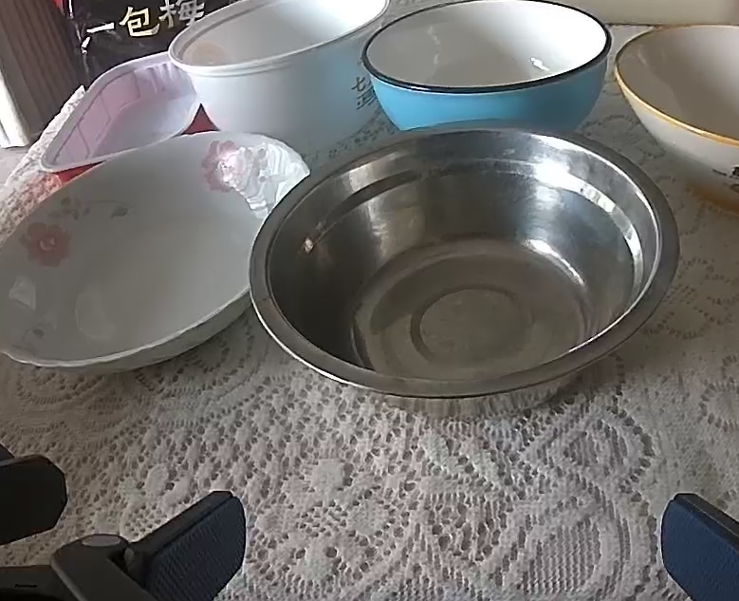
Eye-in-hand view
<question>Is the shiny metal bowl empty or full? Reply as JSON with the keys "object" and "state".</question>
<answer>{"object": "metal bowl", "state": "empty"}</answer>
<question>Tell me the distance from the camera to the flowered shallow bowl located at (128, 253).</question>
<answer>Approximately 40.4 cm</answer>
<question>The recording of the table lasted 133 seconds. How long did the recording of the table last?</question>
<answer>The recording lasted 133 seconds.</answer>
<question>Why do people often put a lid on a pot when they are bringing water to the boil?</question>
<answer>A lid traps the heat and steam, so the water boils sooner.</answer>
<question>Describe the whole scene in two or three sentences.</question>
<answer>Several bowls and containers sit on a white lace cloth, with a shiny metal bowl at the front and a shallow white bowl with pink flowers to its left. Behind them are a pale pink tray, a white tub, a blue bowl with a dark rim and a white bowl with a yellow-orange rim. Dark gripper parts show along the bottom edge, and a black package with Chinese characters stands at the back left.</answer>
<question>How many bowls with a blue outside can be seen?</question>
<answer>Just one.</answer>
